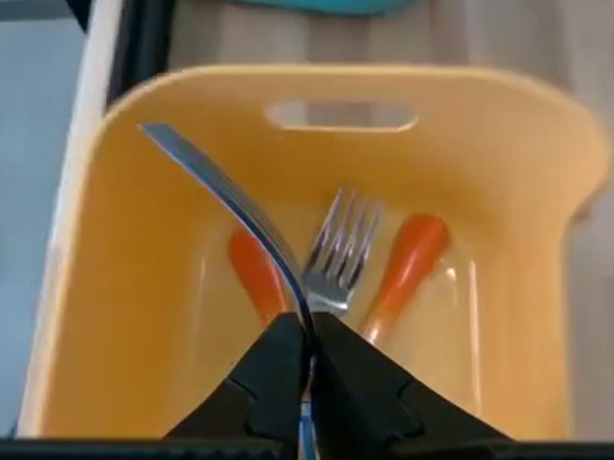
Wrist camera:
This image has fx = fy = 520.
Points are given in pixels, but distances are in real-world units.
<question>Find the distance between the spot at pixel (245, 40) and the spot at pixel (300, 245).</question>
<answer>~11 centimeters</answer>
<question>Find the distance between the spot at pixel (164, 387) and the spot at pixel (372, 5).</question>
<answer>~19 centimeters</answer>
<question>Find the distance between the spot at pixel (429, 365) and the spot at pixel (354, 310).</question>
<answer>~3 centimeters</answer>
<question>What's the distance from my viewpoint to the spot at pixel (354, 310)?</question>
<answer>~20 centimeters</answer>
